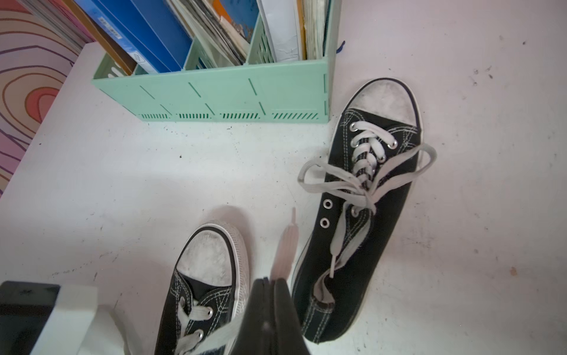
Along the camera's viewing axis, the green file rack near 229,98 is 10.0in out.
Pixel 273,167 has a depth from the camera of 10.3in.
Pixel 403,304 and pixel 468,72 differ in depth, and the closer of them is pixel 403,304.
Pixel 451,245 has a depth from the camera of 7.4in.
The camera is separated from pixel 380,174 by 6.9in.
The scene depth at pixel 319,214 is 7.8in.
The segment joining the green file rack near 229,98 and pixel 319,214 has a length of 6.8in.
